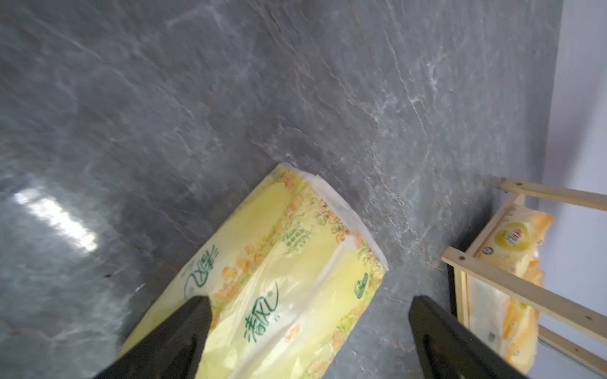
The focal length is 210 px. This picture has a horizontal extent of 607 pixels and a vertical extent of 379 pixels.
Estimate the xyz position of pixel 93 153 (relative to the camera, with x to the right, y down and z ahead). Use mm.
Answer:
(-88, -13, 88)

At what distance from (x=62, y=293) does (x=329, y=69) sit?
17.0 cm

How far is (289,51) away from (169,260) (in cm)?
12.4

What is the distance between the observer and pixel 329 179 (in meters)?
0.154

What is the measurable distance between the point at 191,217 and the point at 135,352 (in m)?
0.056

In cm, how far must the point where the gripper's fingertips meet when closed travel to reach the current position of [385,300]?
16.9

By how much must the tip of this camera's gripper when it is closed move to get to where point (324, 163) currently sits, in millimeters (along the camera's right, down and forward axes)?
(13, -66, 54)

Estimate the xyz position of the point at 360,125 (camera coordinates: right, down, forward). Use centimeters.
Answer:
(4.0, -4.3, 15.8)

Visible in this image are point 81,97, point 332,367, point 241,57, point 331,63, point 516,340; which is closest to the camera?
point 81,97

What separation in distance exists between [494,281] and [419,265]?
7.3 cm

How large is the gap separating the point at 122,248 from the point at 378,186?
0.172 m

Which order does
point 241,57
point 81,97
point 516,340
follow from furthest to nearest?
point 516,340 > point 241,57 > point 81,97

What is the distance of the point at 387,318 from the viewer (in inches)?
9.34

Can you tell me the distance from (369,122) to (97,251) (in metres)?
0.173

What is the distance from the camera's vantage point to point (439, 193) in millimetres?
238

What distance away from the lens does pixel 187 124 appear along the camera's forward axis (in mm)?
102

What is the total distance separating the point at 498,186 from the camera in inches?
12.79

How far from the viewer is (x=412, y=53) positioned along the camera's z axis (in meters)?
0.170

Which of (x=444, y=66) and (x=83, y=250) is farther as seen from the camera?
(x=444, y=66)

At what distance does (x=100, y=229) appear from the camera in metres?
0.093

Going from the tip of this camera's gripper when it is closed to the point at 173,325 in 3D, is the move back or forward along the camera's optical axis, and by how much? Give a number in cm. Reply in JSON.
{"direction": "back", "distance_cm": 1.7}

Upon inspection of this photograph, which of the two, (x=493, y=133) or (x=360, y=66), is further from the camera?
(x=493, y=133)

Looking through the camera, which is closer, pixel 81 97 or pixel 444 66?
pixel 81 97

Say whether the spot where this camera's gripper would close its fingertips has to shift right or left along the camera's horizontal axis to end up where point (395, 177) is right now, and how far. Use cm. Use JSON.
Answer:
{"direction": "right", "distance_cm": 8.1}

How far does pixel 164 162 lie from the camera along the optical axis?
0.101m

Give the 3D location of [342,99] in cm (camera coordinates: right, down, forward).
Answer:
(2.5, -5.6, 14.6)

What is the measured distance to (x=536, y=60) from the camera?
0.298 m
